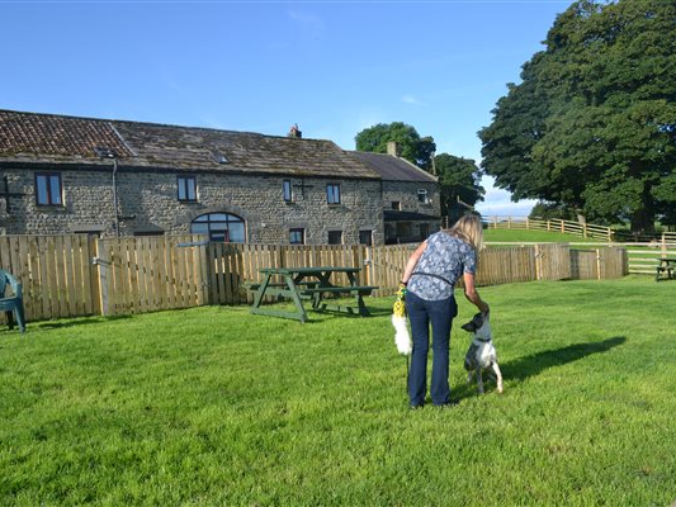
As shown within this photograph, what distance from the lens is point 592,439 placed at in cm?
401

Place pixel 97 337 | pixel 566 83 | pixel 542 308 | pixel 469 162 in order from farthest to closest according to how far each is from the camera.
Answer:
1. pixel 469 162
2. pixel 566 83
3. pixel 542 308
4. pixel 97 337

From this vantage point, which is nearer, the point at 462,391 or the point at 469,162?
the point at 462,391

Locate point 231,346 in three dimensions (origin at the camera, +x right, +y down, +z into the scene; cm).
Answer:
(-135, 119, 744)

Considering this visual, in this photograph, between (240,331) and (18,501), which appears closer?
(18,501)

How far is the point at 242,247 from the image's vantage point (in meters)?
13.5

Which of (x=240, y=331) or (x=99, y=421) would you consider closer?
(x=99, y=421)

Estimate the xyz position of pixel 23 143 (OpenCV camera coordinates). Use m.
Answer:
(-12.46, -4.34, 23.16)

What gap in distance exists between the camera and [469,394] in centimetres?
524

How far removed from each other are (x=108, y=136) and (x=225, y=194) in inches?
224

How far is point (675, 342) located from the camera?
763cm

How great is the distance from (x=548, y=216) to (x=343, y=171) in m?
31.2

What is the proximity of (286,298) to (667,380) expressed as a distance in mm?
9153

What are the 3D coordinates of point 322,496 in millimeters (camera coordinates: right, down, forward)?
(-82, 1313, 3168)

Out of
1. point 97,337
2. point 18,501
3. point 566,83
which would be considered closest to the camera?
point 18,501

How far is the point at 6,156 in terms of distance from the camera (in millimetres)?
22037

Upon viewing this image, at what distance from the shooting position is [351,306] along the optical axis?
11610 mm

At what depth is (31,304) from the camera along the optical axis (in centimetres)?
1057

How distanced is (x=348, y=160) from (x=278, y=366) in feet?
92.0

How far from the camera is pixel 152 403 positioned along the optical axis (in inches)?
192

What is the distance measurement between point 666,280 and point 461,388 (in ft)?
62.7

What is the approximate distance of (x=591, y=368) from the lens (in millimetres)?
6099

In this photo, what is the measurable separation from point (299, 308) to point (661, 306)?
25.5 ft
